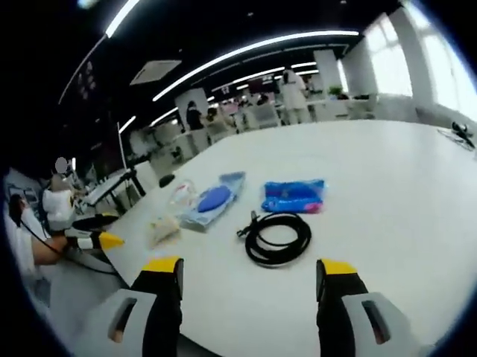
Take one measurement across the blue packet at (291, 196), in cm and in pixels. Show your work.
Actual size ≈ 12.7 cm
Opposite edges: (264, 196), (323, 196)
Size in the image = 323 - 264 = 59 px
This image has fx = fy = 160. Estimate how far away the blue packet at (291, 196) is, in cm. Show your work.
Depth = focal length × actual size / size in the image = 160 × 12.7 / 59 = 34.4 cm
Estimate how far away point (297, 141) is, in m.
0.682
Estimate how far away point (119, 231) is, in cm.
42.2
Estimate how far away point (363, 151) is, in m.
0.434
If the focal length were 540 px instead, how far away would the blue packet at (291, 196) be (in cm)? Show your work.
Depth = focal length × actual size / size in the image = 540 × 12.7 / 59 = 116.2 cm
